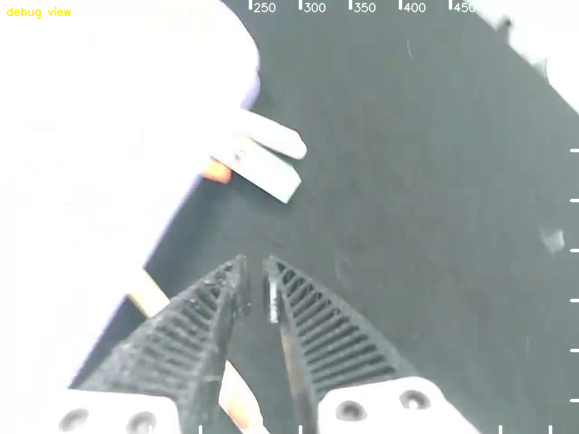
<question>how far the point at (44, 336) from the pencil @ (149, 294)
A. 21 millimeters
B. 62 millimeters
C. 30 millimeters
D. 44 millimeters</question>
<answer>D. 44 millimeters</answer>
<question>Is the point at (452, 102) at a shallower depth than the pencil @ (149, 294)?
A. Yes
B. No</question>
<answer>B. No</answer>
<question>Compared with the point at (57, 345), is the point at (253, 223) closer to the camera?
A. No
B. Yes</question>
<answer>A. No</answer>
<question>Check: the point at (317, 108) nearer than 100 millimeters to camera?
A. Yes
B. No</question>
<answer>B. No</answer>
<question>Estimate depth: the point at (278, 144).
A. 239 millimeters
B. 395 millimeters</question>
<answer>A. 239 millimeters</answer>
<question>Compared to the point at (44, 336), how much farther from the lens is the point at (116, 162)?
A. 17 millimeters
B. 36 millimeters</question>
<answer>B. 36 millimeters</answer>
